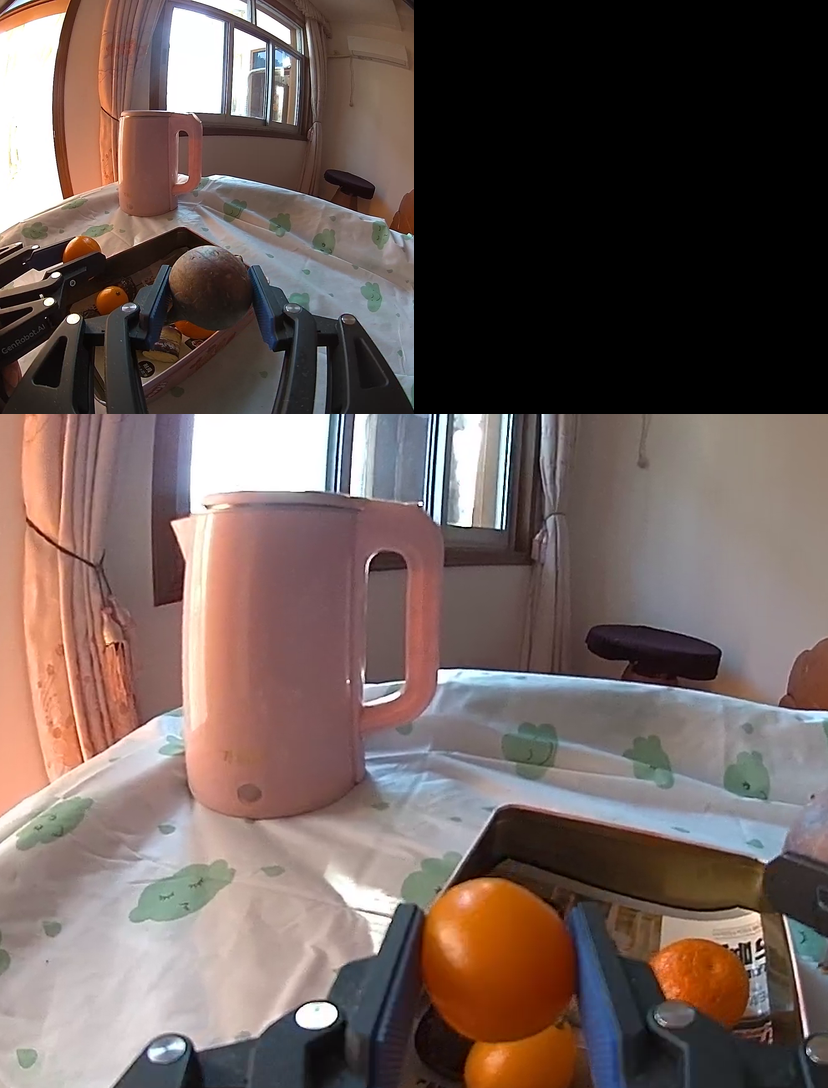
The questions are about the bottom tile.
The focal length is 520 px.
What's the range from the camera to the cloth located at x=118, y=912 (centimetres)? 24.3 cm
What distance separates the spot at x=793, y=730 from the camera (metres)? 0.366 m
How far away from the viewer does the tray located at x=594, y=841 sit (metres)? 0.246 m
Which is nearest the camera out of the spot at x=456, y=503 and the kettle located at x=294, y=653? The kettle located at x=294, y=653
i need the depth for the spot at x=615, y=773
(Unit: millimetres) 363 mm
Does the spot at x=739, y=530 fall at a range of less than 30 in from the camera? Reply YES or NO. NO
